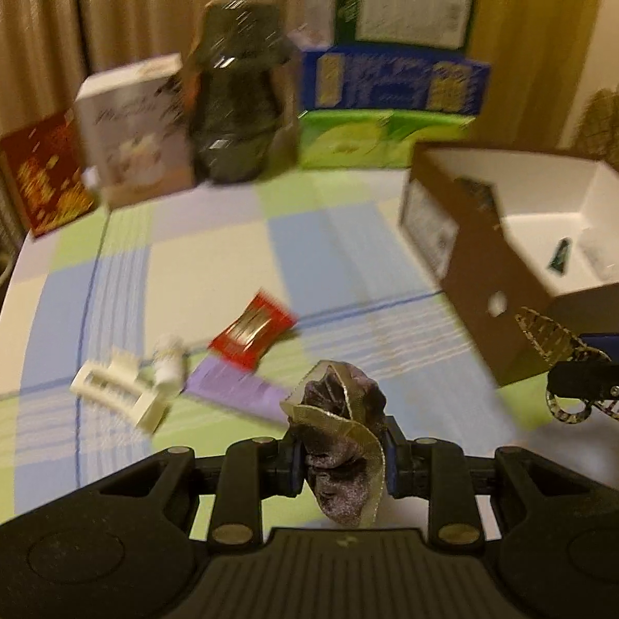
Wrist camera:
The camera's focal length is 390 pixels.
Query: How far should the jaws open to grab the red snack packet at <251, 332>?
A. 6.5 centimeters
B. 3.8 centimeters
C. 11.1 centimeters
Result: B.
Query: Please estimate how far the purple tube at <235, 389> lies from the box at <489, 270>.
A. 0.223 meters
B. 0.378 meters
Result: A.
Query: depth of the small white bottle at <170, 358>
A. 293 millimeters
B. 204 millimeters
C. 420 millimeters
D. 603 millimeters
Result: A.
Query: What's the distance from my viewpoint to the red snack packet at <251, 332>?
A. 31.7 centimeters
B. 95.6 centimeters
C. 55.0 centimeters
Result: A.
